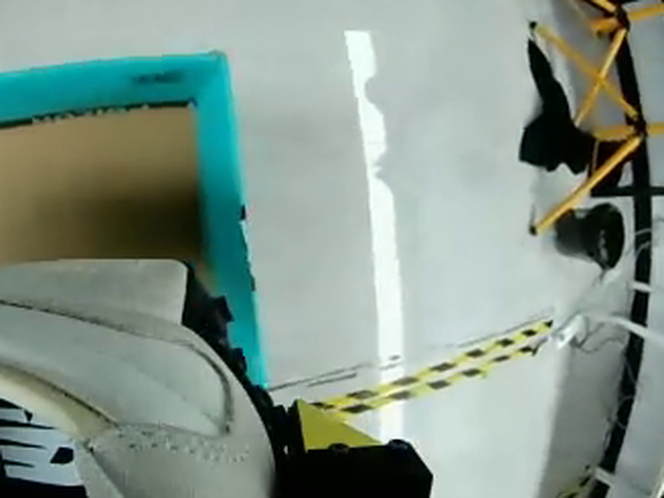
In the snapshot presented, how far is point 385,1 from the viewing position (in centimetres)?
134.5

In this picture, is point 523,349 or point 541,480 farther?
point 541,480

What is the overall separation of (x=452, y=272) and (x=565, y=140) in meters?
0.837

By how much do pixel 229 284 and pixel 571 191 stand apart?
6.418ft

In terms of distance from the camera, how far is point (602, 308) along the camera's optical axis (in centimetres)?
203.7

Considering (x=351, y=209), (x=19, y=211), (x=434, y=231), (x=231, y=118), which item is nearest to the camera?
(x=231, y=118)

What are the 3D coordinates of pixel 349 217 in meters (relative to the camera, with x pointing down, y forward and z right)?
(-0.098, 1.341, 0.054)

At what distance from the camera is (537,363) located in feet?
5.967

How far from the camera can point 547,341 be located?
1.831 meters

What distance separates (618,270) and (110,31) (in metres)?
2.643

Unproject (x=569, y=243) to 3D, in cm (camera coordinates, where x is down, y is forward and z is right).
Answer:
(-2.3, 174.0, 109.1)

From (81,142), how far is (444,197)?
1.311 meters

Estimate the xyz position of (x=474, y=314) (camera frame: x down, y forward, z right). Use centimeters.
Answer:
(25.2, 160.4, 56.4)

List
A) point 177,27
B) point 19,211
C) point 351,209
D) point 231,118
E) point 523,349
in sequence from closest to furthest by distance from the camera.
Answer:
point 231,118, point 19,211, point 177,27, point 351,209, point 523,349

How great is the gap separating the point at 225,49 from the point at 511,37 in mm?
1249

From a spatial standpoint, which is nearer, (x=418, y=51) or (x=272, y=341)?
(x=272, y=341)

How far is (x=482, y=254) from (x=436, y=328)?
34.2 cm

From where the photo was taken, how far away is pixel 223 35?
1131 mm

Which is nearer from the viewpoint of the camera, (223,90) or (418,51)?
(223,90)

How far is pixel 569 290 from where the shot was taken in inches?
73.78

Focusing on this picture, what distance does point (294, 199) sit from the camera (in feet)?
4.139

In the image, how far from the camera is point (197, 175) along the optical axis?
0.397 metres

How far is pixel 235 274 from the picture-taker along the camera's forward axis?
307 mm
